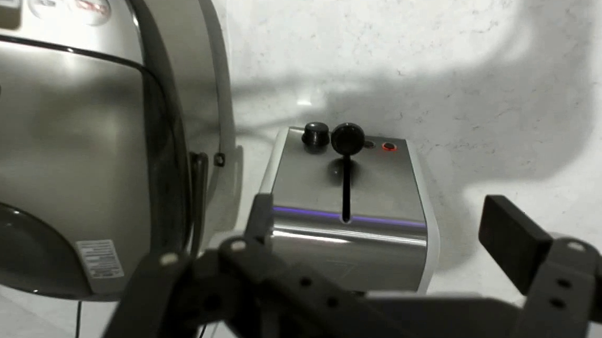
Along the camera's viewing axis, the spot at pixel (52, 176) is 11 in out.
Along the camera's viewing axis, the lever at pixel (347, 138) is 14 in out.
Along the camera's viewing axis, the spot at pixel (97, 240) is 12 in out.
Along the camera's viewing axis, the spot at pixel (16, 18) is 9 in out.
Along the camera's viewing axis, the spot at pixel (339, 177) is 14 in out.
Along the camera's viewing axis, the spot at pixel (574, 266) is 4 in out.
